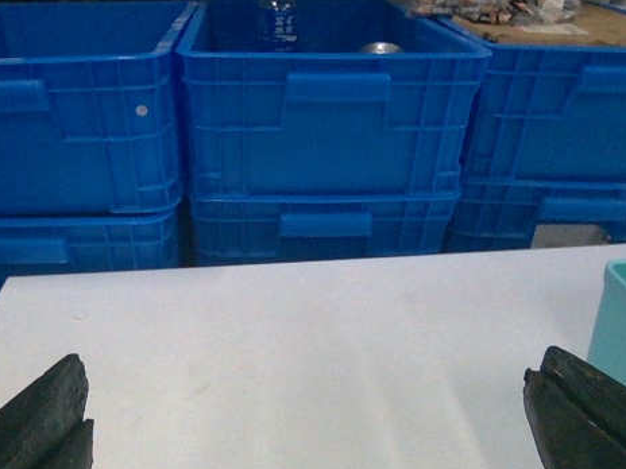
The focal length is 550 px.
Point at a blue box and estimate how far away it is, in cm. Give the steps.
Location: (327, 117)
Endpoints: (187, 97), (473, 92)
Size in the image = √((473 − 187)² + (97 − 92)²) = 286 px
Actual size ≈ 29.4 cm
Distance = focal length × actual size ÷ size in the image = 550 × 29.4 ÷ 286 = 56.5 cm
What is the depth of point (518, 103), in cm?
60.8
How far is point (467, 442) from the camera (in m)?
0.387
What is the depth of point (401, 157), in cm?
59.3
